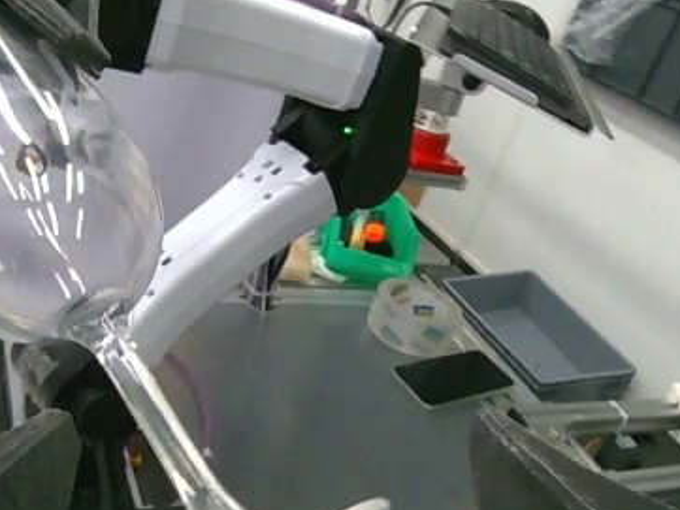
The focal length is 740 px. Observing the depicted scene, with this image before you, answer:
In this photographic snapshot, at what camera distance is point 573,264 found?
2832mm

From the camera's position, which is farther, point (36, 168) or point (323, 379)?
point (323, 379)

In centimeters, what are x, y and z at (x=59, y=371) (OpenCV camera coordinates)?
(-18.7, 7.7, 47.7)

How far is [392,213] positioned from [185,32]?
2.402 ft

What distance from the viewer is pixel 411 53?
1.700ft

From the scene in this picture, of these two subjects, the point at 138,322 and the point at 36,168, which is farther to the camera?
the point at 138,322

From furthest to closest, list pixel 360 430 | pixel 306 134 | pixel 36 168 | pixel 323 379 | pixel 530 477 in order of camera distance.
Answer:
pixel 323 379 → pixel 360 430 → pixel 306 134 → pixel 36 168 → pixel 530 477

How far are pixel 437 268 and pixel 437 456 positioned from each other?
2.580m

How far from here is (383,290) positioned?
3.033 ft

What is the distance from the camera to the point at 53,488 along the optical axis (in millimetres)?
129

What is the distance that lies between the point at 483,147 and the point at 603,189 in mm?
688

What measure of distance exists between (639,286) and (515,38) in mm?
2027

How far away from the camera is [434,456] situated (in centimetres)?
73.3

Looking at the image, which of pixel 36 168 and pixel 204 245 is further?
pixel 204 245

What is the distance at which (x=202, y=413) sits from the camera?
68.6 centimetres

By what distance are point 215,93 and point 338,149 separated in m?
0.307

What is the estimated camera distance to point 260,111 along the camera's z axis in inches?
32.32

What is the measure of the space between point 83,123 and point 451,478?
60.5cm

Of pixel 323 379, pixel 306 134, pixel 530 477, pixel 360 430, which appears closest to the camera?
pixel 530 477

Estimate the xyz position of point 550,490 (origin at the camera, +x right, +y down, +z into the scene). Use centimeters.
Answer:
(2.9, 3.3, 10.0)

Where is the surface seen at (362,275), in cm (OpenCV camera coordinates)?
(2.9, 3.0, 100.5)

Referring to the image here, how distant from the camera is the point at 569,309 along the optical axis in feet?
9.052

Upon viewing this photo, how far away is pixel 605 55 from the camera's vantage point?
2642 mm
